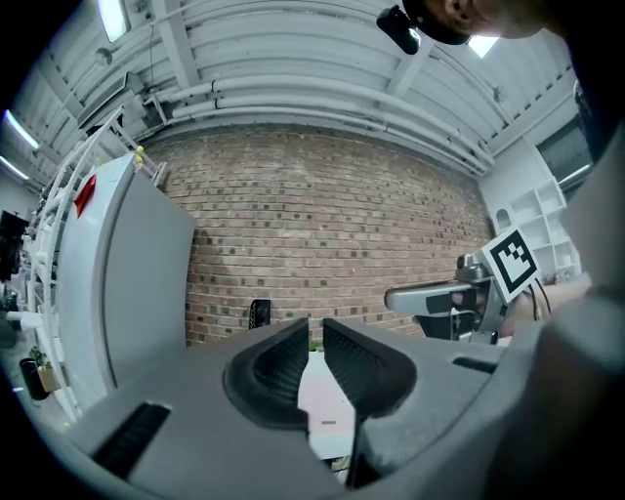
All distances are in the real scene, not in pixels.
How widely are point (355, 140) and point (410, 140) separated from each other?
62.7cm

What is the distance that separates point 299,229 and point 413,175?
4.092 ft

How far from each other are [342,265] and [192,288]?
926 millimetres

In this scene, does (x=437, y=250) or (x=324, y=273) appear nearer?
(x=324, y=273)

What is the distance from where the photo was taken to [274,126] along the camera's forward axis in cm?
109.0

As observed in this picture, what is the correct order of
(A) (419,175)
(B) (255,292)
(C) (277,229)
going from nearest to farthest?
1. (B) (255,292)
2. (C) (277,229)
3. (A) (419,175)

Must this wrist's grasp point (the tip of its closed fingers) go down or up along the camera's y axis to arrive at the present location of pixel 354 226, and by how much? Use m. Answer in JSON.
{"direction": "up", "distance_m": 0.200}

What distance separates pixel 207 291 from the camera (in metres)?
0.736

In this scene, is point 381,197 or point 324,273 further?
point 381,197

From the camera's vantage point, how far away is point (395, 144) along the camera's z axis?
4.195 feet

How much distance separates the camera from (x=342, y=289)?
85.4cm

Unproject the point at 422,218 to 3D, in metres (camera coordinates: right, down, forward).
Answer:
(0.913, -0.252, 1.079)

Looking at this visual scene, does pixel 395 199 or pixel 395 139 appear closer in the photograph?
pixel 395 199

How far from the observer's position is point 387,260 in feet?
3.086

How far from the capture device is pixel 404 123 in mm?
1054

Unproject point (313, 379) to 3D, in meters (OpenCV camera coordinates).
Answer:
(-0.003, 0.546, 0.492)

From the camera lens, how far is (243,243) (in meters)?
0.831

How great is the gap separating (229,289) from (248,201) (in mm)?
562

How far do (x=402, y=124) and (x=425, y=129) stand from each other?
28.3 cm

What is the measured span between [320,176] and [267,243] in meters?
0.619

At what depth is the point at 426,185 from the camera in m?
1.195

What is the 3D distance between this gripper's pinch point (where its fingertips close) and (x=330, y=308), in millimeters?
775

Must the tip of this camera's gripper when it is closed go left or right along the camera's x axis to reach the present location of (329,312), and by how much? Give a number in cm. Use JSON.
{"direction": "right", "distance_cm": 7.8}

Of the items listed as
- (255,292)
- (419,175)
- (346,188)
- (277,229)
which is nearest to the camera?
(255,292)

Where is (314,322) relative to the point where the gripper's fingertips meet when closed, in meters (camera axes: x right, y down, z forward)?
(-0.007, 0.375, 0.678)

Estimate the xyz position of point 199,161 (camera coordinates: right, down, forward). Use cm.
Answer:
(-92.9, -69.9, 91.1)

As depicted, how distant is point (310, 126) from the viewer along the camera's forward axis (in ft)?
3.754
